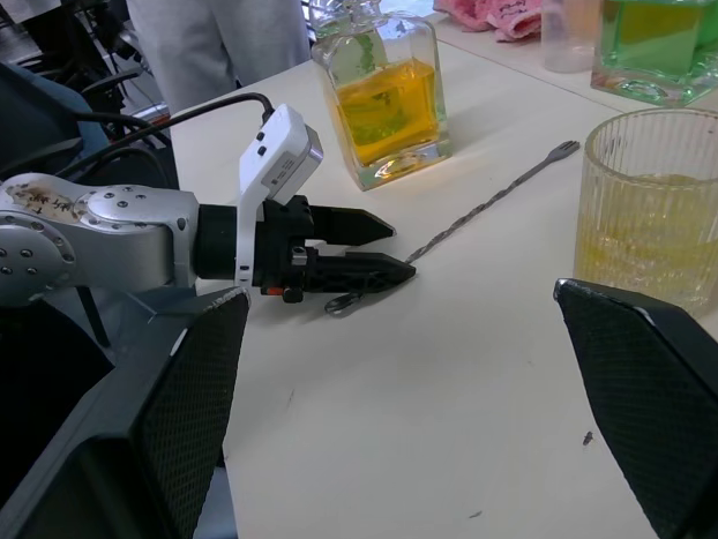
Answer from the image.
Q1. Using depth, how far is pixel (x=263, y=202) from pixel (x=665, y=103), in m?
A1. ~0.355 meters

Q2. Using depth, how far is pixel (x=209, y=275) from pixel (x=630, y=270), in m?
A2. ~0.229 meters

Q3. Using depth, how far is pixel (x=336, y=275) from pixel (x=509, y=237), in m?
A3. ~0.126 meters

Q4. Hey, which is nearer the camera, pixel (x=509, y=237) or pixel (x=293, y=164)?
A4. Pixel (x=293, y=164)

